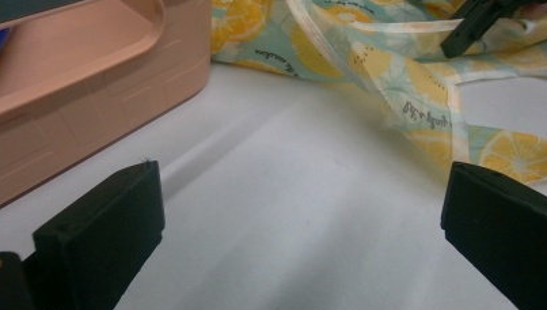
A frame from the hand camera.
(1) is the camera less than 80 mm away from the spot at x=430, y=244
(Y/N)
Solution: N
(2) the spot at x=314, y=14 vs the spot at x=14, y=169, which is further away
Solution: The spot at x=314, y=14
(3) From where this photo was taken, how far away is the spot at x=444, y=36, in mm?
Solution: 224 mm
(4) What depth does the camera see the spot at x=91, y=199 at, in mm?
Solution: 65 mm
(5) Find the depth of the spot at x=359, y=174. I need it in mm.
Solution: 169 mm
